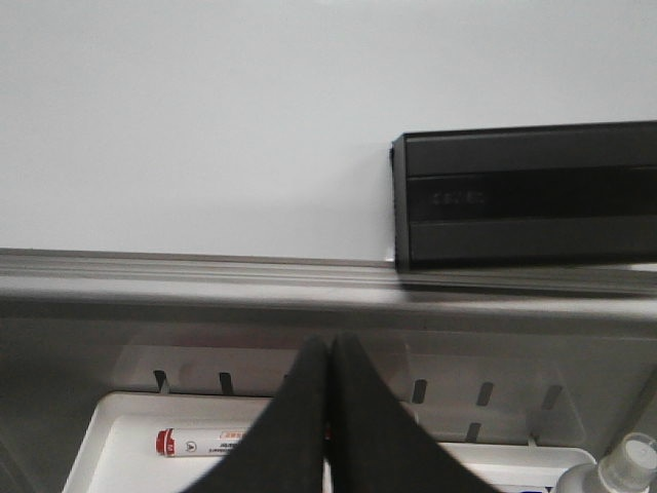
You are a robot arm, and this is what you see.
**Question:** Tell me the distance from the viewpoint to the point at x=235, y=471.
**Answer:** Approximately 65 millimetres.

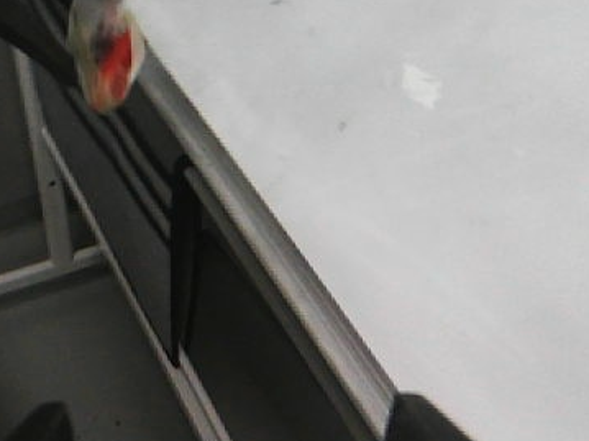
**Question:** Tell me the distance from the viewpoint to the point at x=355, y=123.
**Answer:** Approximately 385 millimetres.

